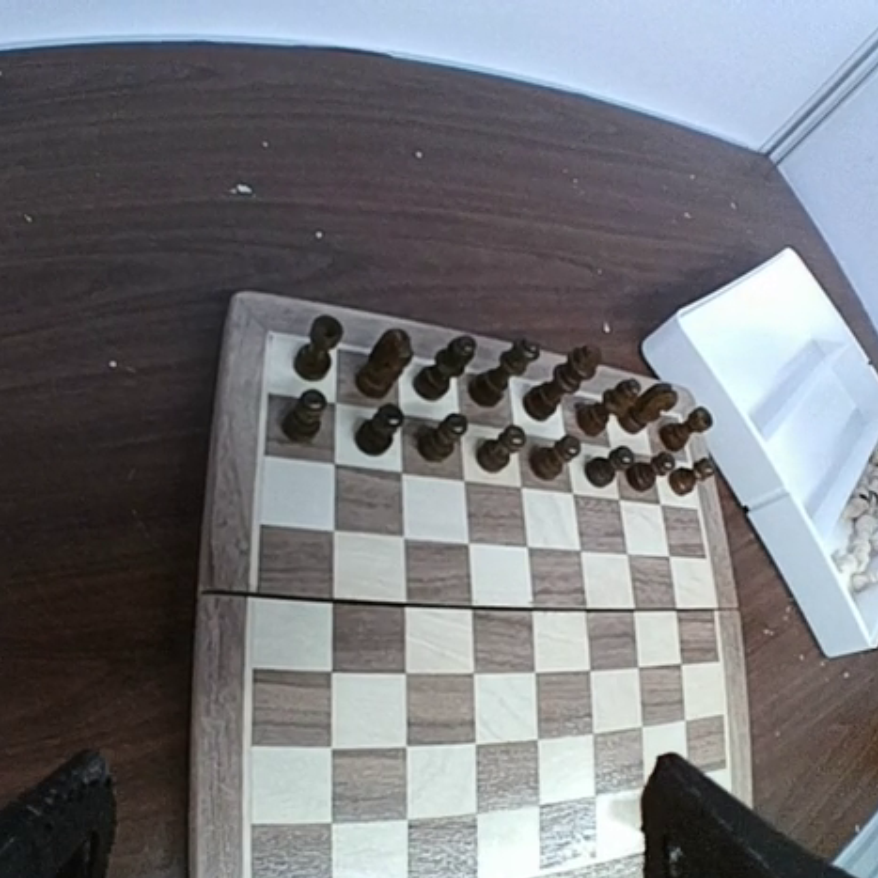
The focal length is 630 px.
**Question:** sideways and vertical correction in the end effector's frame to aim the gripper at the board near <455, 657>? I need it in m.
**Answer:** 0.031 m right, 0.089 m down

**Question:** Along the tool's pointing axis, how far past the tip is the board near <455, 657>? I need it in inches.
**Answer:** 5.4 in

